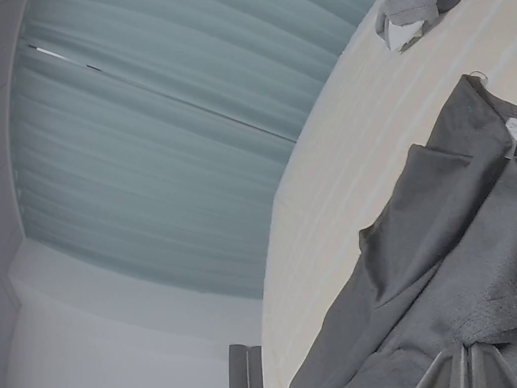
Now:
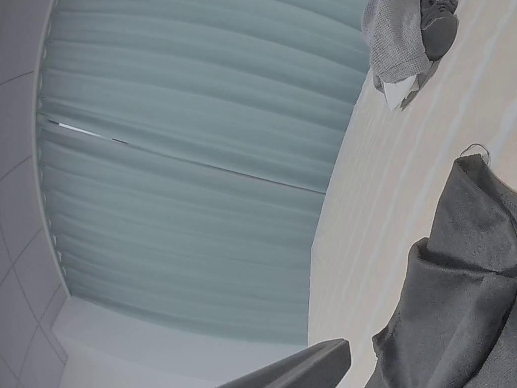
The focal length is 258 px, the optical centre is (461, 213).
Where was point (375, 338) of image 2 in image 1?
[362, 232]
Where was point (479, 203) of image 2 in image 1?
[477, 108]
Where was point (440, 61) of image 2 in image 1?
[446, 14]
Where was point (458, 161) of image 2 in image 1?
[464, 77]
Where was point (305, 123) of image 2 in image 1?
[285, 68]
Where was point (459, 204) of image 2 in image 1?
[461, 108]
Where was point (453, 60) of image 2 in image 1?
[460, 13]
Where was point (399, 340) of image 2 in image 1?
[385, 232]
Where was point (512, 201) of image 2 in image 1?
[503, 107]
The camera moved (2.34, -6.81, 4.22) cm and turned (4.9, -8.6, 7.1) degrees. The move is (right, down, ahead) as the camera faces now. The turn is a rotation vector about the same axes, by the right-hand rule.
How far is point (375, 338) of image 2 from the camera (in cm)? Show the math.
Same point in image 1: (362, 232)
Lens distortion: too large to triangulate
Estimated depth ≈ 22.8 cm
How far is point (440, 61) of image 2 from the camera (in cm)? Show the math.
Same point in image 1: (446, 14)
Lens distortion: too large to triangulate
Estimated depth ≈ 31.9 cm
